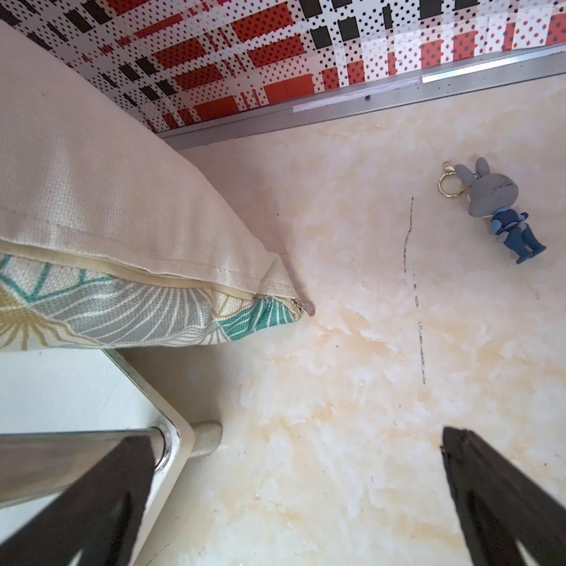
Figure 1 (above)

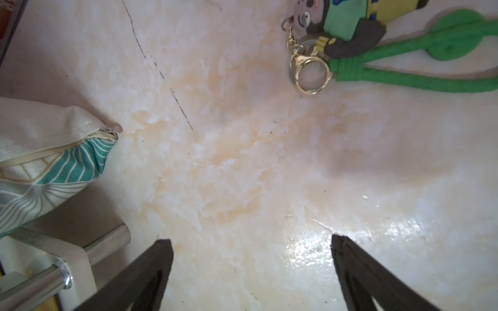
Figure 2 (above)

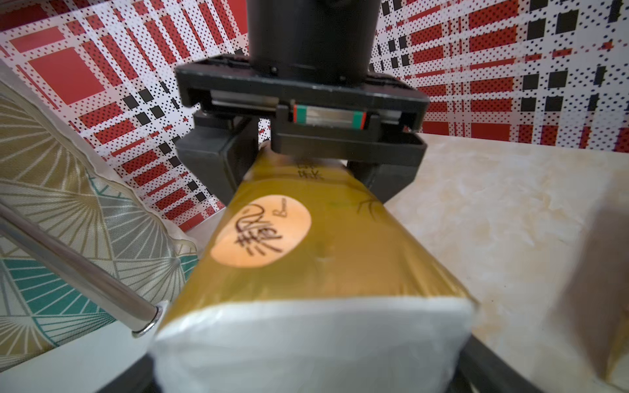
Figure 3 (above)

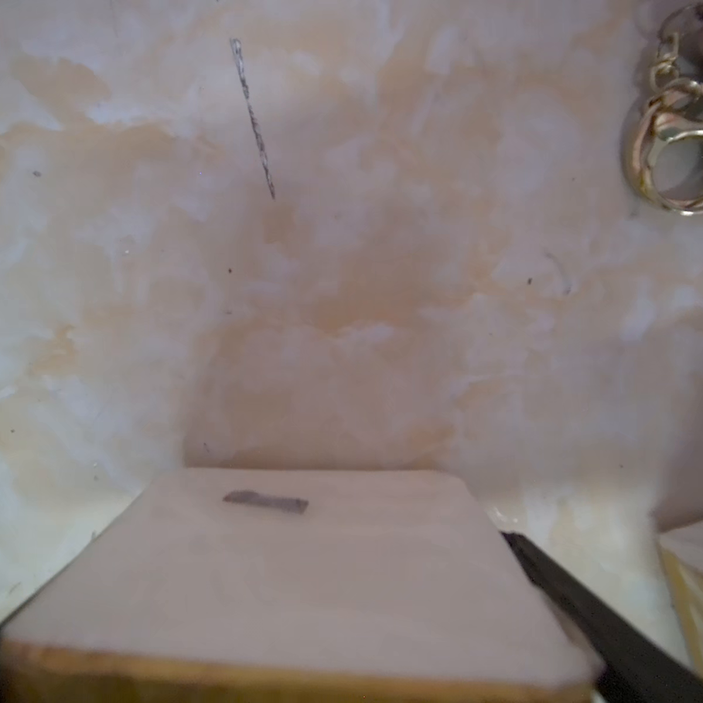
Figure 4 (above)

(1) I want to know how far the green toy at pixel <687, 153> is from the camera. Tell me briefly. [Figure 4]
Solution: About 112 millimetres from the camera.
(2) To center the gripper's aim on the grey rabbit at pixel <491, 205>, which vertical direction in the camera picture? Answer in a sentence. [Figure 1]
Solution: That's a move up.
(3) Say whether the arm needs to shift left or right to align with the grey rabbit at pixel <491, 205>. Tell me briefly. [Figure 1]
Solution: Looks like right.
